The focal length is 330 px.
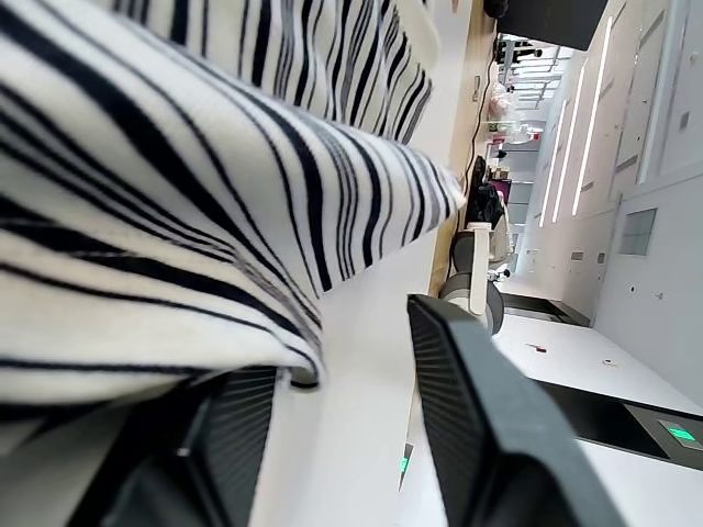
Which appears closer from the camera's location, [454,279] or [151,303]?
[151,303]

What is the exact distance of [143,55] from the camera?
55 millimetres

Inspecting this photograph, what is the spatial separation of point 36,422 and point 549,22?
42.93 inches

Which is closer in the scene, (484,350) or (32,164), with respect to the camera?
(32,164)

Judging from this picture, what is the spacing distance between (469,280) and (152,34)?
57.1cm

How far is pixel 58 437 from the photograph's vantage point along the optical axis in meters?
0.06

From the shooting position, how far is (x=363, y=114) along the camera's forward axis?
13.0 centimetres

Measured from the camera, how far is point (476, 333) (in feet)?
0.24

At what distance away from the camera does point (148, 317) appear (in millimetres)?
61

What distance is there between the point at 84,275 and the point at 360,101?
4.29 inches

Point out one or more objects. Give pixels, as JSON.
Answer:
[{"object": "striped cloth", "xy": [165, 219]}]

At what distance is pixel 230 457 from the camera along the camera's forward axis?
0.07 meters

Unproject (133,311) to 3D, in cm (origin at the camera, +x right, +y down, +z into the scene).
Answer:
(-3.8, 0.5, 5.9)

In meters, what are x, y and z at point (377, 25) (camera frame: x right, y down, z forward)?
(0.010, -0.091, 0.118)

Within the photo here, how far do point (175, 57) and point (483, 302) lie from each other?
540mm

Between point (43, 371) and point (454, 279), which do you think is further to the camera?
point (454, 279)

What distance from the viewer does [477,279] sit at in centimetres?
56.0

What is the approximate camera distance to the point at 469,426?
6.3 cm
